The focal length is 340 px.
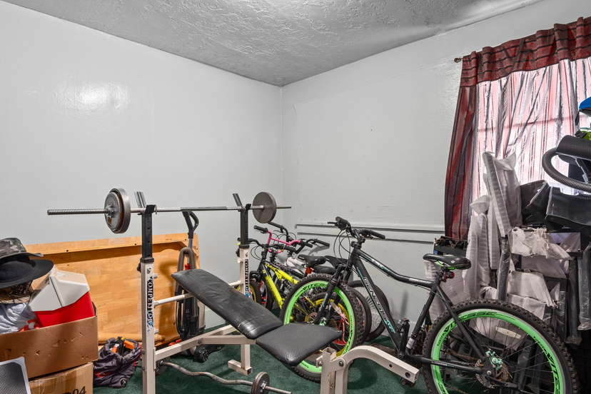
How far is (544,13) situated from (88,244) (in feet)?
12.1

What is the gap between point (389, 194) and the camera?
310 cm

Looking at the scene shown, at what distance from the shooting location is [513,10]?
7.89ft

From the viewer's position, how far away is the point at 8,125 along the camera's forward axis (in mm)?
2526

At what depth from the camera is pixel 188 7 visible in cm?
254

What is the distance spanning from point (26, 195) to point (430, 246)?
311 centimetres

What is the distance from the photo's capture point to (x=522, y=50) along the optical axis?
7.57 feet

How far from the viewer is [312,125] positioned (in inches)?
149

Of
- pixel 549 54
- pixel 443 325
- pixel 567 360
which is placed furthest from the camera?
pixel 549 54

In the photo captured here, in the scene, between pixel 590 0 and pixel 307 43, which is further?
pixel 307 43

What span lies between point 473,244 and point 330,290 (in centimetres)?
95

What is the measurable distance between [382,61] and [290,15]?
1043 millimetres

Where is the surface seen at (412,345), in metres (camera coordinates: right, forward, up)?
(0.69, 1.89, -0.86)

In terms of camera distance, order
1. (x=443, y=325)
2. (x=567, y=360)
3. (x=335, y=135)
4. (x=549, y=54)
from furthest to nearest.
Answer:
(x=335, y=135) → (x=549, y=54) → (x=443, y=325) → (x=567, y=360)

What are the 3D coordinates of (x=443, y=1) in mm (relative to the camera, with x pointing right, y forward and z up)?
(1038, 2348, 1356)

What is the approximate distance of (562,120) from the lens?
2127 millimetres

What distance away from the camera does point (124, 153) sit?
303cm

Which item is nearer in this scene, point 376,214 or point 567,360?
point 567,360

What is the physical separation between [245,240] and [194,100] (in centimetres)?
178

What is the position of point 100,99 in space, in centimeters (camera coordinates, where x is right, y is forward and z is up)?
(-156, 291, 78)

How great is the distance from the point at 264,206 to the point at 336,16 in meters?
1.53

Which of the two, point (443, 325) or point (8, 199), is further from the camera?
point (8, 199)

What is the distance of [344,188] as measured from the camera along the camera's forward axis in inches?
138
